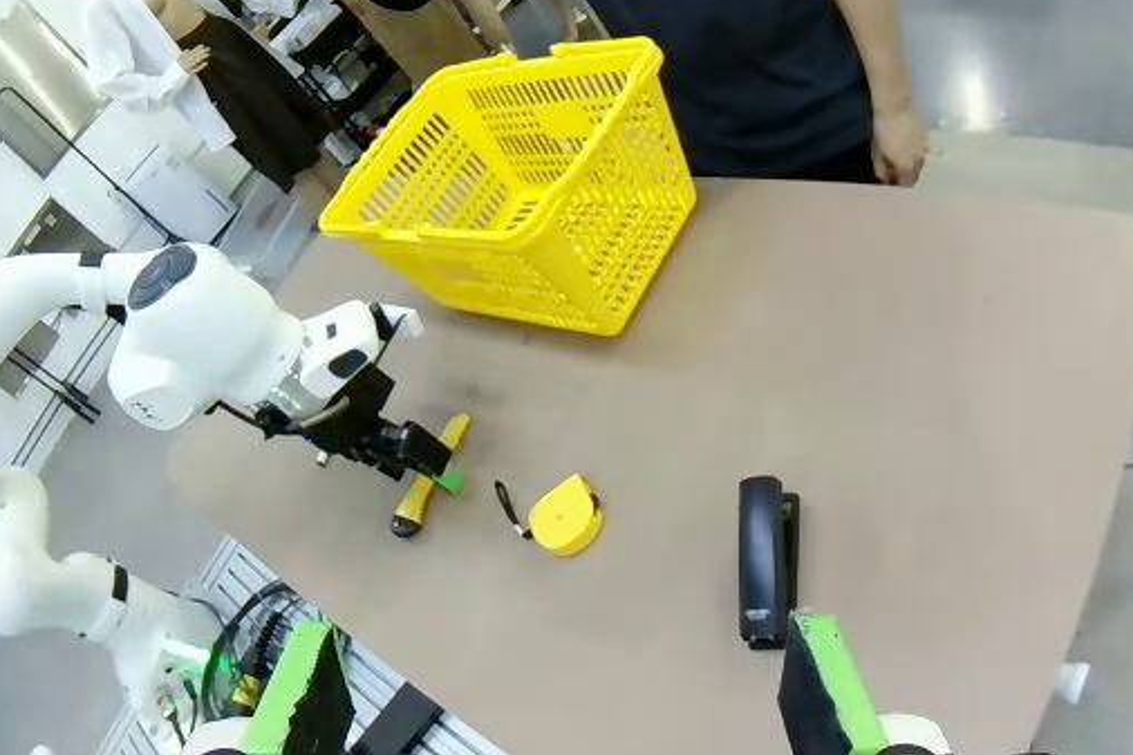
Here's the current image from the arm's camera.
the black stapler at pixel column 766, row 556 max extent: 119 millimeters
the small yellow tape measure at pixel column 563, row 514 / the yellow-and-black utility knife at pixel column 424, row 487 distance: 183 millimeters
